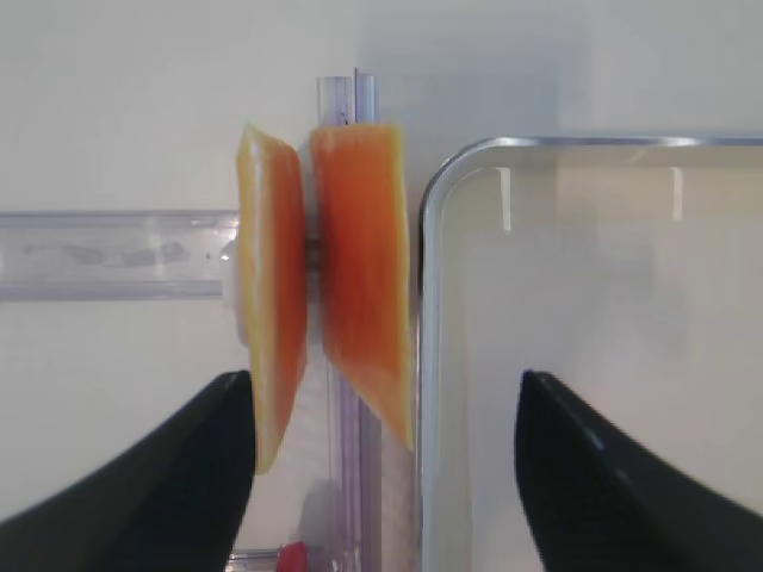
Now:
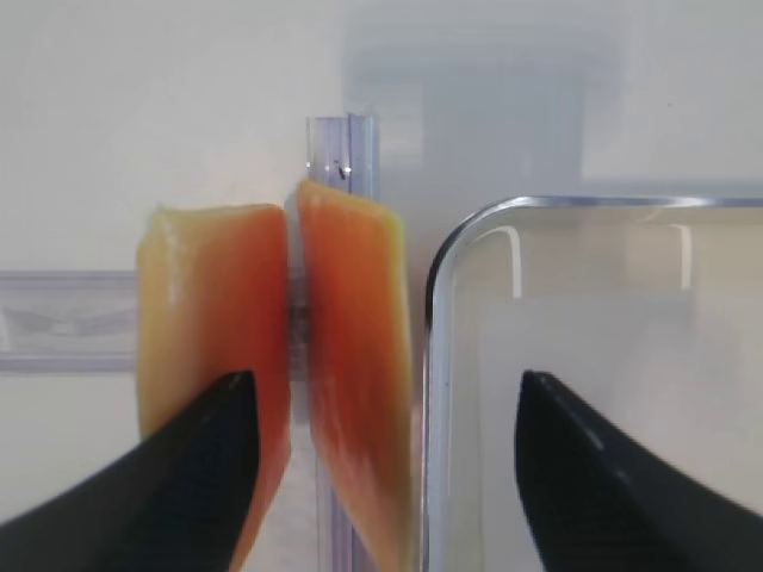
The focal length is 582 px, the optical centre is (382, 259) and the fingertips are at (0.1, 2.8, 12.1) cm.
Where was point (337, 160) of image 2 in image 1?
[343, 112]
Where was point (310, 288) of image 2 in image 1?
[323, 219]
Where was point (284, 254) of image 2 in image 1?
[301, 193]
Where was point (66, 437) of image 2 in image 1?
[114, 356]
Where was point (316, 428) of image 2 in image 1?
[329, 341]
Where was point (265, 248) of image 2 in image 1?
[292, 182]
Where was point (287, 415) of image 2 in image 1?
[305, 332]
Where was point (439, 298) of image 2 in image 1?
[429, 231]
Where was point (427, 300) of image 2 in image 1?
[419, 231]
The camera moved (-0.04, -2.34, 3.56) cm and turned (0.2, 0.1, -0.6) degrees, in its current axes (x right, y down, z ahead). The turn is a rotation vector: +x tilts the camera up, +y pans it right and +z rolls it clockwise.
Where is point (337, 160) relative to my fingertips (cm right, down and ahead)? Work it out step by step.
Same point in image 1: (343, 112)
Lens distortion: small
With the camera's turn undone = (343, 112) rotated by (-0.2, -0.1, 0.6) degrees = (344, 114)
Shift in y = 114 - 160 = -46 px
Pixels from centre = 114 - 259 = -145 px
Depth = (focal length × move down - pixels from centre × move ahead) / shift = (582 × (-2.34) - (-145) × 3.56) / (-46) = (-1361.88 - (-516.2)) / (-46) = -845.68 / (-46) = 18.4 cm
Right of the camera = (x - centre x) × depth / focal length = (337 - 382) × 18.4 / 582 = -1.4 cm
Down from the camera = (y - centre y) × depth / focal length = (160 - 259) × 18.4 / 582 = -3.1 cm
Offset = (right, down, depth) - fingertips = (-1.4, -3.1, 18.4) - (0.1, 2.8, 12.1) = (-1.5, -5.9, 6.3) cm
Would closing now pinch that exact spot? no
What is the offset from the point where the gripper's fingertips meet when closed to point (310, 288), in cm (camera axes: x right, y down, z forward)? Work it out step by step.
Same point in image 1: (323, 219)
Lens distortion: small
With the camera's turn undone = (323, 219) rotated by (-0.2, -0.1, 0.6) degrees = (322, 220)
Shift in y = 220 - 288 = -68 px
Pixels from centre = 220 - 259 = -39 px
Depth = (focal length × move down - pixels from centre × move ahead) / shift = (582 × (-2.34) - (-39) × 3.56) / (-68) = (-1361.88 - (-138.84)) / (-68) = -1223.04 / (-68) = 18.0 cm
Right of the camera = (x - centre x) × depth / focal length = (310 - 382) × 18.0 / 582 = -2.2 cm
Down from the camera = (y - centre y) × depth / focal length = (288 - 259) × 18.0 / 582 = 0.9 cm
Offset = (right, down, depth) - fingertips = (-2.2, 0.9, 18.0) - (0.1, 2.8, 12.1) = (-2.3, -1.9, 5.9) cm
Would closing now pinch that exact spot? no
